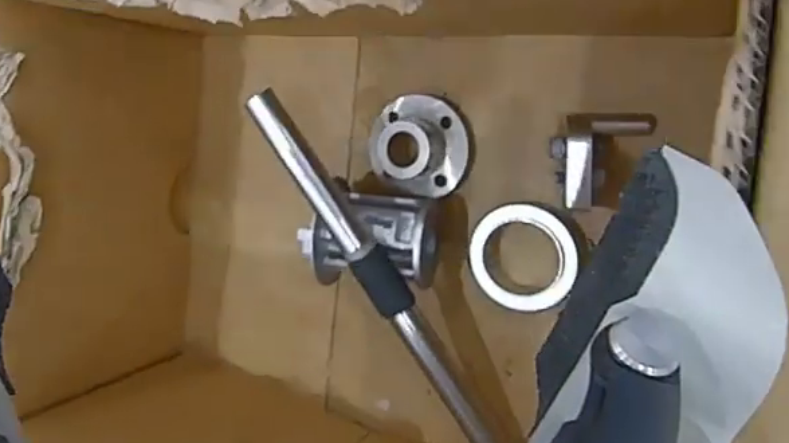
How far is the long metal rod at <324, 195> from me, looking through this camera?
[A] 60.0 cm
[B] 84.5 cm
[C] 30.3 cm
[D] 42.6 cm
C
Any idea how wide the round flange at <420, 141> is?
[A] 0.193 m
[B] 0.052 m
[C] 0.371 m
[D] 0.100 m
B
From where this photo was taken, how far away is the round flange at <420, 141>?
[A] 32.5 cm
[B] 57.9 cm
A
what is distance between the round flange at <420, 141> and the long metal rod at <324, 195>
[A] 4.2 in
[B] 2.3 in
B
